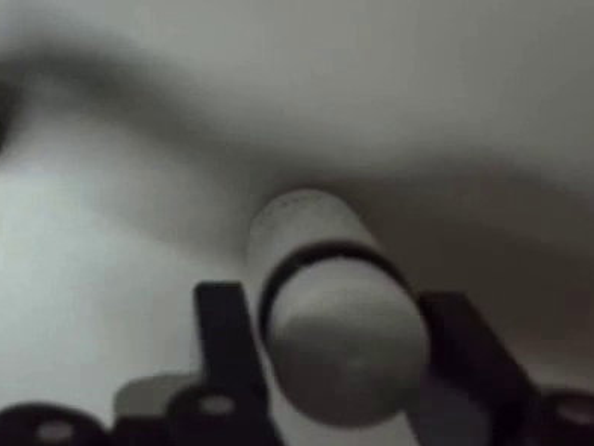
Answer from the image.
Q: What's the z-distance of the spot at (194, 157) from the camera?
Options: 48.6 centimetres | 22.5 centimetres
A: 22.5 centimetres
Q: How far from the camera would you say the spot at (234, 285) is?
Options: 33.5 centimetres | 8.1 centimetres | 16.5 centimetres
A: 16.5 centimetres
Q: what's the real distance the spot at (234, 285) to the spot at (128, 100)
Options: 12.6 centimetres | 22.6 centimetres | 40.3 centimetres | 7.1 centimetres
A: 7.1 centimetres
